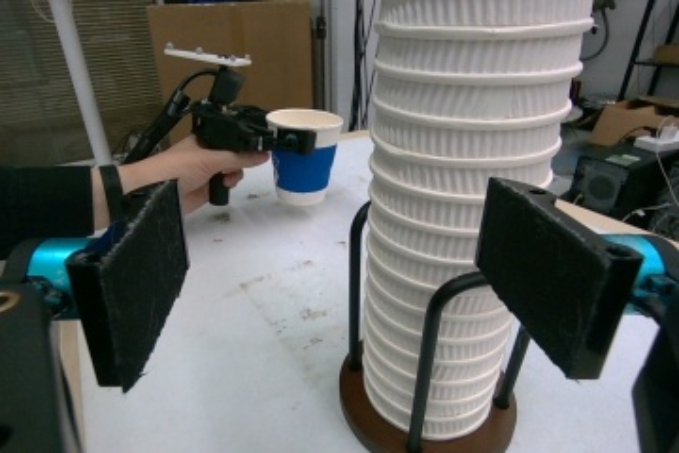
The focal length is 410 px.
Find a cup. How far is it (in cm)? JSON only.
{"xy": [300, 168], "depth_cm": 44.3}
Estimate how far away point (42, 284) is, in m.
0.076
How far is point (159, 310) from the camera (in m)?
0.093
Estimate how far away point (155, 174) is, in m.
0.407
